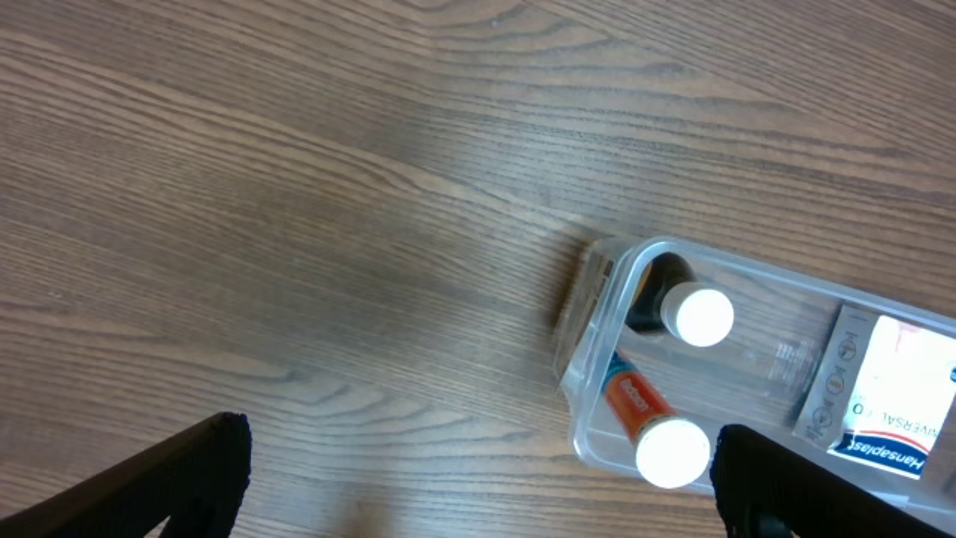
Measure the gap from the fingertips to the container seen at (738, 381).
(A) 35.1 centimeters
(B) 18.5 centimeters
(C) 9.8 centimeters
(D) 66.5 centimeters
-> A
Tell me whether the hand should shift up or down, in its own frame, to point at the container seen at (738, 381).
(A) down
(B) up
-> A
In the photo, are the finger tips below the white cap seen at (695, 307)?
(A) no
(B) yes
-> B
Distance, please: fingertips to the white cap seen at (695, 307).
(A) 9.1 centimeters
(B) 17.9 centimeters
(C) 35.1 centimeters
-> B
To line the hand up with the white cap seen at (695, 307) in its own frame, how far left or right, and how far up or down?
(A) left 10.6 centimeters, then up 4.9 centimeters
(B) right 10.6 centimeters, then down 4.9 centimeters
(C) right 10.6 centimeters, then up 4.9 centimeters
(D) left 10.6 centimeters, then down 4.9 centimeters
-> B
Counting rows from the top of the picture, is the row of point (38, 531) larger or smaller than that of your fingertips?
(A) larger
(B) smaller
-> A
